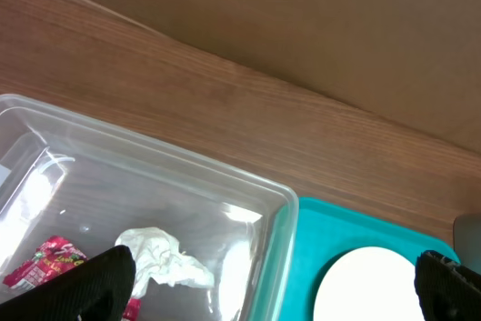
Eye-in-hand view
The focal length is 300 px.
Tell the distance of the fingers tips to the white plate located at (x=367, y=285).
37.2 cm
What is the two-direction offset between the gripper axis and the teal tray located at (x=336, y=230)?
8.8 cm right, then 21.2 cm down
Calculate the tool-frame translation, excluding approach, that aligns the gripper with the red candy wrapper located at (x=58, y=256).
22.6 cm left, then 15.4 cm down
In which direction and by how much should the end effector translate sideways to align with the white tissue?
11.2 cm left
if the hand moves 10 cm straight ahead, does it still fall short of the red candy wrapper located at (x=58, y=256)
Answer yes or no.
Yes
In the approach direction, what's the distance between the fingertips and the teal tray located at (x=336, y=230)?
27.0 cm
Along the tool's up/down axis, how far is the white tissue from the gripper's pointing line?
17.5 cm down
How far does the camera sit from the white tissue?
31.9 cm
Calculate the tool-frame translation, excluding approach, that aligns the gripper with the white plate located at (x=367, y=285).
12.8 cm right, then 27.0 cm down
